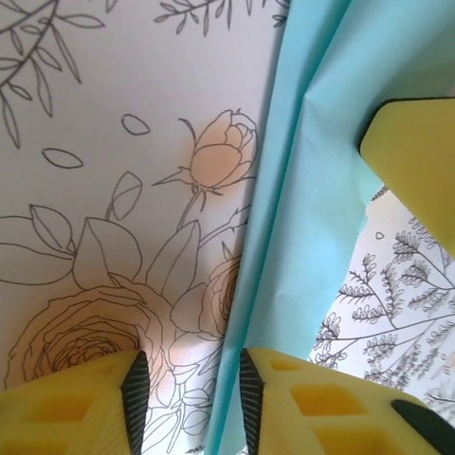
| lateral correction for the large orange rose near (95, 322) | left |
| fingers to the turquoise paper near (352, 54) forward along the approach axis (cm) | 2.5 |
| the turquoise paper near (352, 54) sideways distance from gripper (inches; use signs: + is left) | -1.4 |
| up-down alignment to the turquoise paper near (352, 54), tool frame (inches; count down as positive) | -2.8 |
